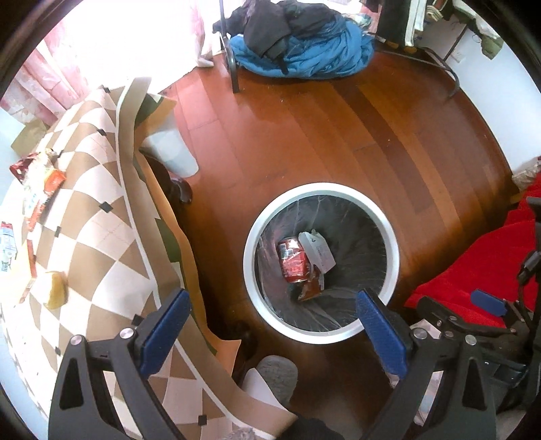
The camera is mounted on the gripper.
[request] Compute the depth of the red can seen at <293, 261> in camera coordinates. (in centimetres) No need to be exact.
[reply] 51 centimetres.
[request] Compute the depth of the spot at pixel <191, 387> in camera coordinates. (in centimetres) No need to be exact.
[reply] 15 centimetres.
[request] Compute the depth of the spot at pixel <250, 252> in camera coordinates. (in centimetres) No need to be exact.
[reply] 30 centimetres.
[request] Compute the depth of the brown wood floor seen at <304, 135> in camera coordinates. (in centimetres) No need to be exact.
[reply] 65 centimetres.
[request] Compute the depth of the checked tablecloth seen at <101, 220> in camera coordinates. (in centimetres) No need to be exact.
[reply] 15 centimetres.
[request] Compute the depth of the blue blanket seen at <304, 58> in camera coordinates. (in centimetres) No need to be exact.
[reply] 55 centimetres.
